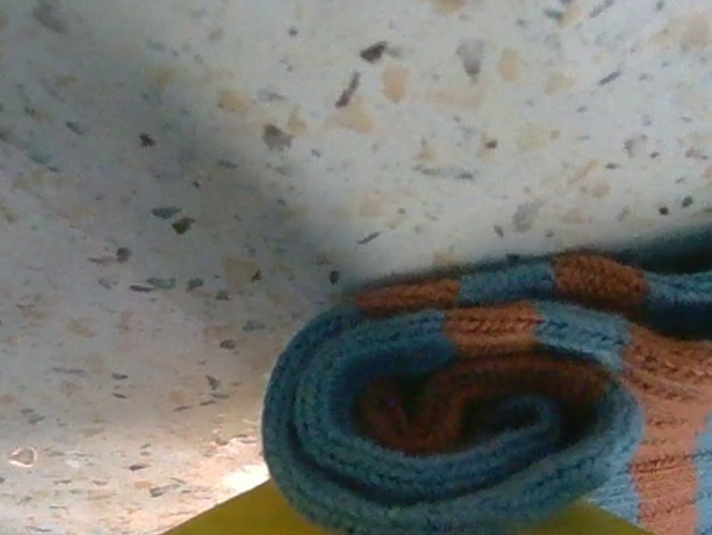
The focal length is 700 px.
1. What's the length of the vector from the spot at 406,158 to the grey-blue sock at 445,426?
They're about 3.2 centimeters apart.
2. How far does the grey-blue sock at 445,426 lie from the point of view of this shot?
Maybe 7.7 centimeters.
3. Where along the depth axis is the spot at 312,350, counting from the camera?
Its depth is about 7.5 centimeters.
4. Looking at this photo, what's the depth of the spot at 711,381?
7.5 centimeters from the camera.
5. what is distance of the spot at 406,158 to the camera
The spot at 406,158 sits about 6.1 centimeters away.
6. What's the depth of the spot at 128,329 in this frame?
That's 8.0 centimeters.
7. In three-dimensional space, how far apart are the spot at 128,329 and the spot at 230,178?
The distance is about 2.7 centimeters.
